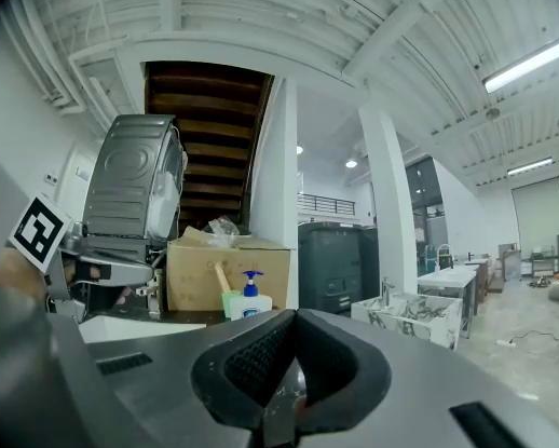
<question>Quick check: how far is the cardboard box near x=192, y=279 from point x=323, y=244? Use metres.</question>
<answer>0.89</answer>
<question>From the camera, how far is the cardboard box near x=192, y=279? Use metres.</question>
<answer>0.60</answer>
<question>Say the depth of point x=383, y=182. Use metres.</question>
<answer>1.21</answer>
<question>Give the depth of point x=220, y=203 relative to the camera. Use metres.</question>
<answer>2.50</answer>
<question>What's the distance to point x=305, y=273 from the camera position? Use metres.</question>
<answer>1.22</answer>
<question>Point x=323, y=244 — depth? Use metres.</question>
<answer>1.17</answer>
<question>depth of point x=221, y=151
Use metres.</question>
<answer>1.93</answer>
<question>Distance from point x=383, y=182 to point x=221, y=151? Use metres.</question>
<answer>1.85</answer>
